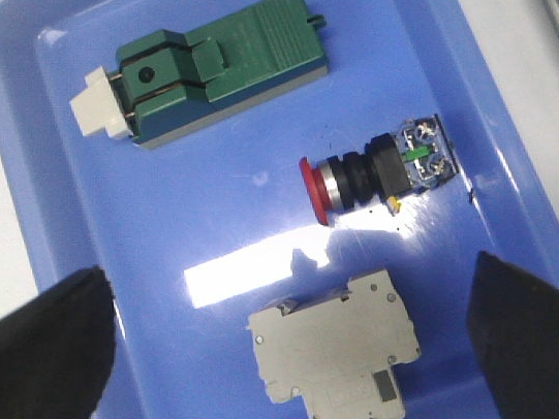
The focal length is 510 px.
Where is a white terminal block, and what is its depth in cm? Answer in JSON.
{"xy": [337, 355], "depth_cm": 24.2}
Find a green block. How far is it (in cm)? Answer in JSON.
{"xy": [217, 59], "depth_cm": 27.3}
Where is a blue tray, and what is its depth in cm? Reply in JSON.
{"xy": [62, 225], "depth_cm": 29.2}
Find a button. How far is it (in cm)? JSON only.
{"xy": [372, 170], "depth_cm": 25.6}
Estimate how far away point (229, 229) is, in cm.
29.4
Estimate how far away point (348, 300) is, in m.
0.244
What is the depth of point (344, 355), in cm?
24.1
